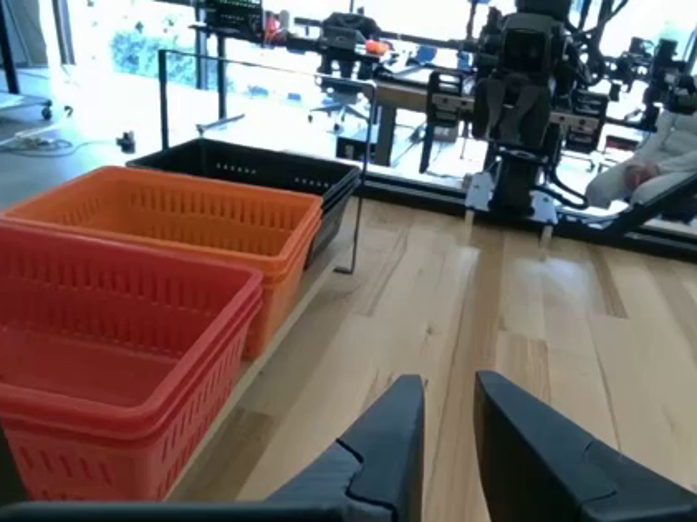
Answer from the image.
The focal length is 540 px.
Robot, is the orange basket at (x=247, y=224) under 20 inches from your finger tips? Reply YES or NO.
YES

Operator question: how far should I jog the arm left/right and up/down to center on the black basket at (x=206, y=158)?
Correction is 7.2 inches to the left and 0.6 inches up.

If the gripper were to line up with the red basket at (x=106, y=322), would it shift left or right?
Left, judging by the image.

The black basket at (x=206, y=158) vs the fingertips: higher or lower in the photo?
The black basket at (x=206, y=158) is higher in the photo.

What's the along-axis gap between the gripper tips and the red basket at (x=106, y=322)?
6.7 inches forward.

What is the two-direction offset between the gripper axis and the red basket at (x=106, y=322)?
In gripper coordinates, pointing the fingers straight at the red basket at (x=106, y=322) calls for a shift of 6.6 inches to the left and 2.1 inches down.

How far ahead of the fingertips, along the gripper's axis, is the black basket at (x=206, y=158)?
Roughly 15.6 inches.

